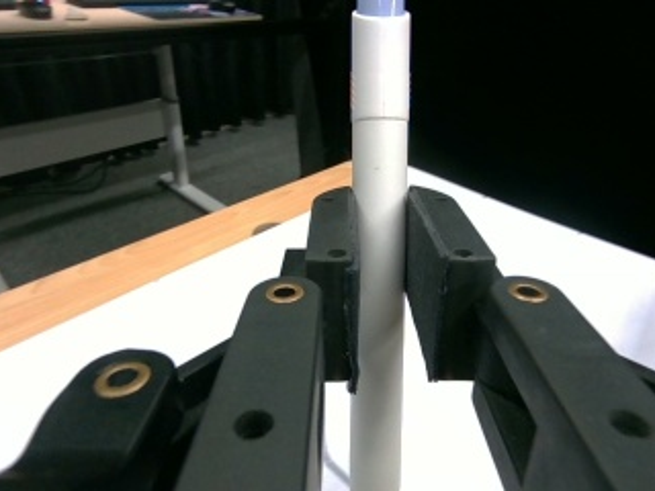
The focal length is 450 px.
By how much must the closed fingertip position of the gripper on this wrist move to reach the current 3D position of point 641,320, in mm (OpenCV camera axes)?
(273, 66, 280)

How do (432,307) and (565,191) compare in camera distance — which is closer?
(432,307)

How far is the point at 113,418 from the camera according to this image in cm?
5.4

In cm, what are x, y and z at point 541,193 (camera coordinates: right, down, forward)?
(37.7, -9.2, 76.4)

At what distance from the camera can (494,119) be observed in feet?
2.602

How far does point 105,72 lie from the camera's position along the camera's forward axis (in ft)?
6.035

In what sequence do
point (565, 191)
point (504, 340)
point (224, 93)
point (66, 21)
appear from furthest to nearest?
1. point (224, 93)
2. point (66, 21)
3. point (565, 191)
4. point (504, 340)

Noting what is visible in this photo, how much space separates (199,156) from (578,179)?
6.400 feet

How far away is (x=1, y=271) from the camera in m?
1.448

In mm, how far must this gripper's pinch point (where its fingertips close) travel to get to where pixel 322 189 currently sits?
515

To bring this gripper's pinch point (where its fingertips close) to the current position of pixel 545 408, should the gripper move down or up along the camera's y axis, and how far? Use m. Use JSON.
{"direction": "down", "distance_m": 0.019}

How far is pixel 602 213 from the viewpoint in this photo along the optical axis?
694mm

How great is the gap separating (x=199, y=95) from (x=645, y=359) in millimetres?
2355

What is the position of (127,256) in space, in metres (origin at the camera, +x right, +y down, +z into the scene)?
(-0.205, 0.012, 0.467)

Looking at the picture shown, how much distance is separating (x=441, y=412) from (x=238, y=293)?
0.656ft

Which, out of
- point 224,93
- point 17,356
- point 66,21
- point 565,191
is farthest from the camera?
point 224,93

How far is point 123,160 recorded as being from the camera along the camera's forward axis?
218.5 cm

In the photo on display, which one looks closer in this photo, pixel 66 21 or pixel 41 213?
pixel 66 21

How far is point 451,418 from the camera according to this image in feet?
0.989

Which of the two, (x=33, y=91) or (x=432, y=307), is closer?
(x=432, y=307)

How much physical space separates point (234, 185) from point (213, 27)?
0.841 meters

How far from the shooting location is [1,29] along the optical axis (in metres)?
0.998

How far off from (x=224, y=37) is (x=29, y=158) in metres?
0.771

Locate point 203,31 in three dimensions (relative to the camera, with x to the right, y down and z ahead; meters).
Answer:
(-0.351, -0.609, 1.277)

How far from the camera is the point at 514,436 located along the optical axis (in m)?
0.069

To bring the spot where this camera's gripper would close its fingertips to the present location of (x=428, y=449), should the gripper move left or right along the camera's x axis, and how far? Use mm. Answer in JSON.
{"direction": "right", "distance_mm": 50}

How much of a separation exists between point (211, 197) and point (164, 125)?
1.114 feet
